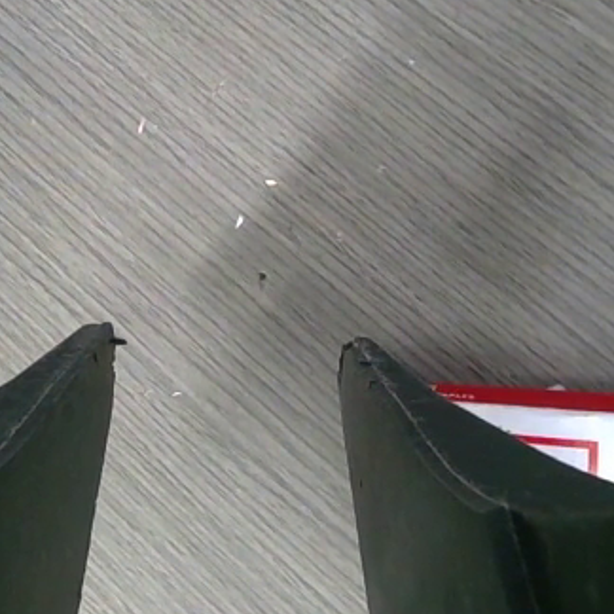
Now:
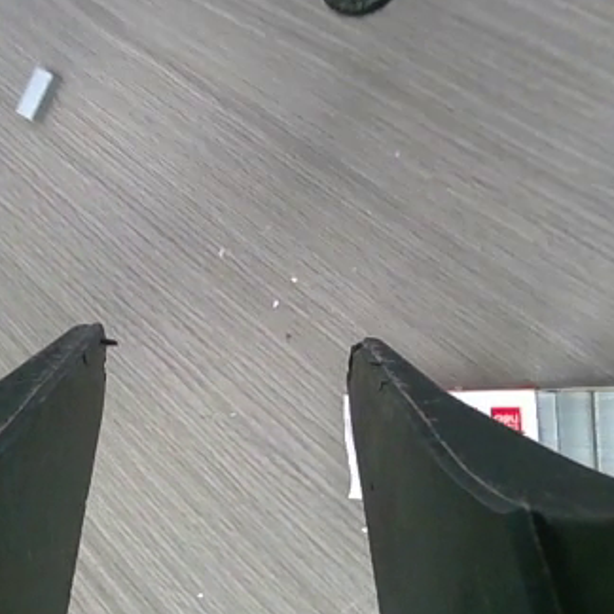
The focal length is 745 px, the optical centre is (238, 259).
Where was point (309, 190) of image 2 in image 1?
[297, 14]
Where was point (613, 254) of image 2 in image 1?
out of view
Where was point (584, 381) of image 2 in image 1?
out of view
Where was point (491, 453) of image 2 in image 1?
on the gripper
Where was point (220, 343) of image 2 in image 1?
[149, 282]
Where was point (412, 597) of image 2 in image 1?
on the gripper
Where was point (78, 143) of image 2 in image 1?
out of view
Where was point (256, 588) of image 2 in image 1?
out of view
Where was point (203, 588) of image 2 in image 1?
out of view
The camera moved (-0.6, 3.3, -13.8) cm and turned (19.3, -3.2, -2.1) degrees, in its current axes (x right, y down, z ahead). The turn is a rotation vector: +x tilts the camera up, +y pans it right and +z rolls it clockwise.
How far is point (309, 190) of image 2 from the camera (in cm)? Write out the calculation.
In image 1: (297, 14)
Lens distortion: small
Without the rotation = (297, 14) rotated by (-19.3, 3.2, 2.1) degrees = (340, 276)
Shift in y = 276 - 190 = 86 px
Pixels from centre = 276 - 259 = 17 px
Depth = (focal length · move down - pixels from centre · move ahead) / shift = (745 · 3.3 - 17 · (-13.8)) / 86 = (2458.5 - (-234.6)) / 86 = 2693.1 / 86 = 31.3 cm
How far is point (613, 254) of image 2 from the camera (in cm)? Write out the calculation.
In image 1: out of view, so can't triangulate
Depth by eye ≈ 25.8 cm
